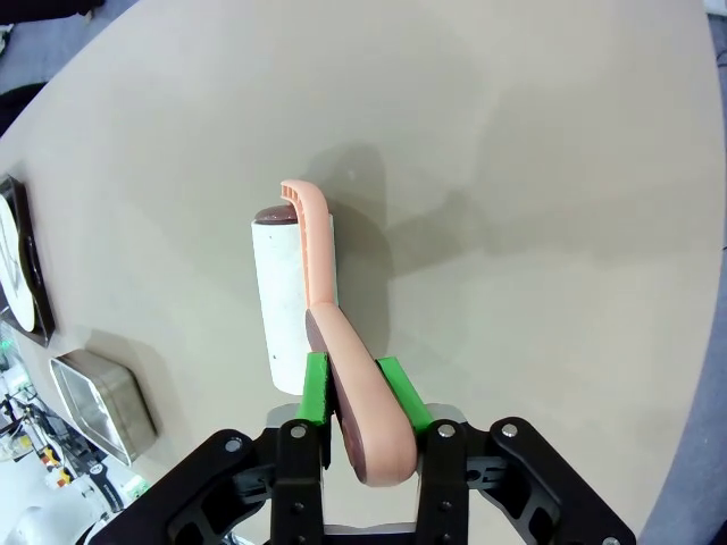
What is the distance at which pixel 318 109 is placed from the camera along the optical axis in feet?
0.733

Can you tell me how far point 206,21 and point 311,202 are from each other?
0.182m

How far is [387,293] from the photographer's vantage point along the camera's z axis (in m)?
0.239

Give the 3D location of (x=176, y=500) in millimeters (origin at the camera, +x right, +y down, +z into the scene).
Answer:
(-44, 52, 80)

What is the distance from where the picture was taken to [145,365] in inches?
15.82

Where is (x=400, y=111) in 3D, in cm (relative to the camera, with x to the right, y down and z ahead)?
(1.9, -8.8, 20.3)

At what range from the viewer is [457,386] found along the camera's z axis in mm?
238

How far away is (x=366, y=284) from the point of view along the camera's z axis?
24.4 cm

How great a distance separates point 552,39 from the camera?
0.158 meters

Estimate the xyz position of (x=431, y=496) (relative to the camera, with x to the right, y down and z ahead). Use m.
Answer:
(0.015, 0.050, 0.084)

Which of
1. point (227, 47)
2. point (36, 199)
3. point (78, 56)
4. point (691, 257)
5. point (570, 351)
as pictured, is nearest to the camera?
point (691, 257)

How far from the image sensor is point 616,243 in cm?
17.4

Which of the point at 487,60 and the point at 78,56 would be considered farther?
the point at 78,56

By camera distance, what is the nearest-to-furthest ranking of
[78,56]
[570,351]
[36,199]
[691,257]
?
[691,257]
[570,351]
[78,56]
[36,199]

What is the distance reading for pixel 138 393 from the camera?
0.423 metres

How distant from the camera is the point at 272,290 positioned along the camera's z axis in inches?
8.24

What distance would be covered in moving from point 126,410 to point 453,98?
44.7cm

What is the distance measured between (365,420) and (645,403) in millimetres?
175

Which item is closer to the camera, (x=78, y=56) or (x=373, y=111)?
(x=373, y=111)

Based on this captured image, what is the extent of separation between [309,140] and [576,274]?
0.545ft

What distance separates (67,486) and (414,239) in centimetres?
100.9

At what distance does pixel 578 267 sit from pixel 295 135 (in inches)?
6.91

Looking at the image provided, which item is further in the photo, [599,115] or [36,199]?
[36,199]
